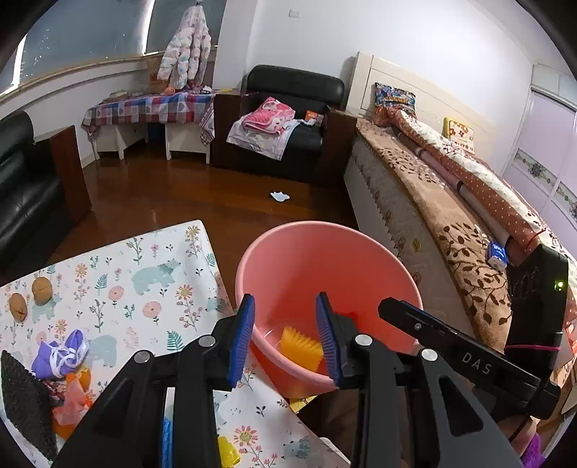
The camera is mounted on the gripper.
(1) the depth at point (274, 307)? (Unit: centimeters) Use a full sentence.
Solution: The range from the camera to point (274, 307) is 39 cm.
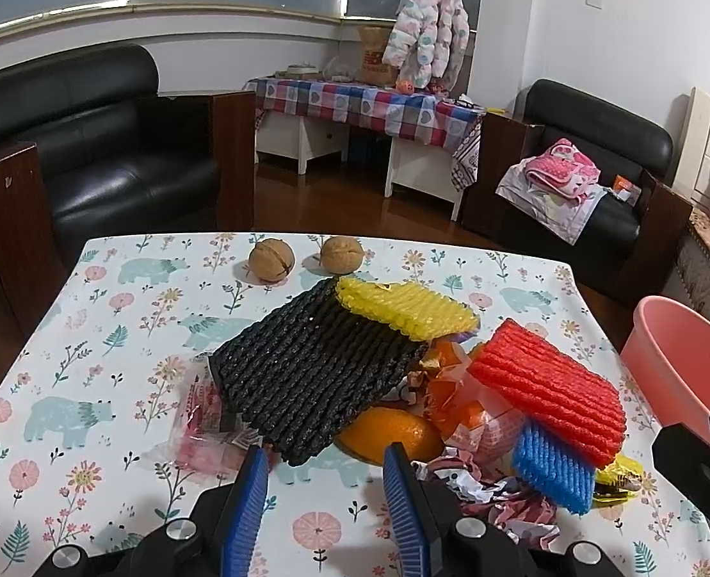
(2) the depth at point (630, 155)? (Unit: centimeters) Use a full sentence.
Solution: The range from the camera to point (630, 155) is 150 cm.
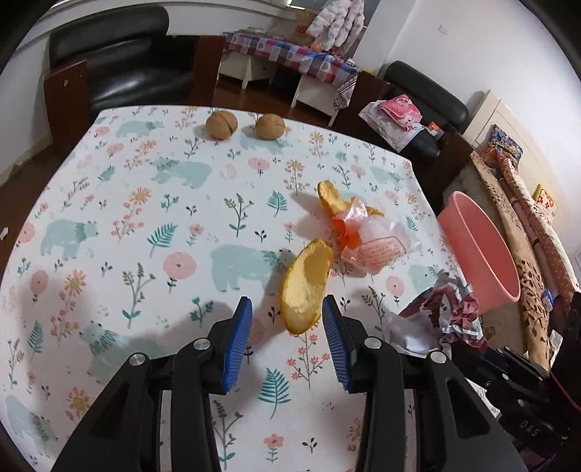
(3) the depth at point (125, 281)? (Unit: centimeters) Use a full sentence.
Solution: The range from the camera to point (125, 281) is 12 cm.
